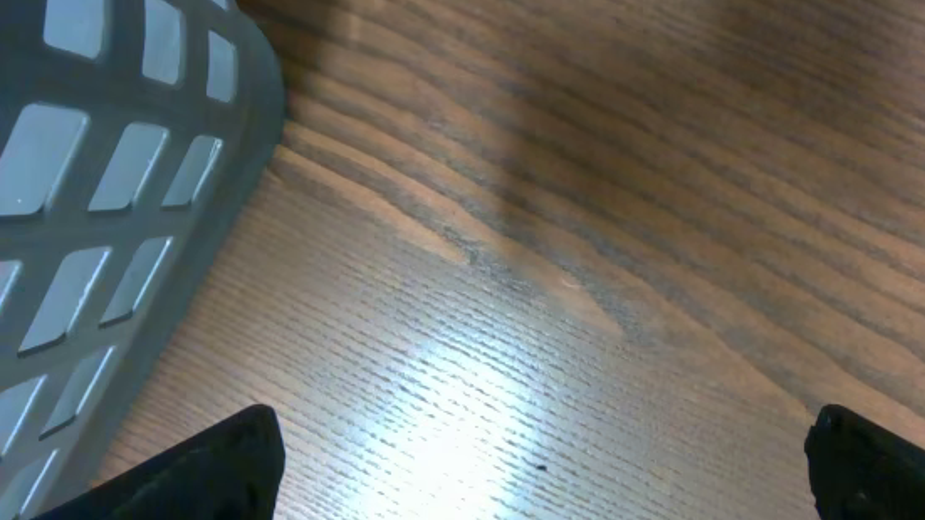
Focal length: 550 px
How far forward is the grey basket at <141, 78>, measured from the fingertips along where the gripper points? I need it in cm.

5.2

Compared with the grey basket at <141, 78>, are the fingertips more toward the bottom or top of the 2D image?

Bottom.

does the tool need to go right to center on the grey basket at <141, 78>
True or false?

False.

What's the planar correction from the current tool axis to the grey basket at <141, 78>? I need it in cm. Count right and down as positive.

-8.7, -5.3

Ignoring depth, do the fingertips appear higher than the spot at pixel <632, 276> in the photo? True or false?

False.

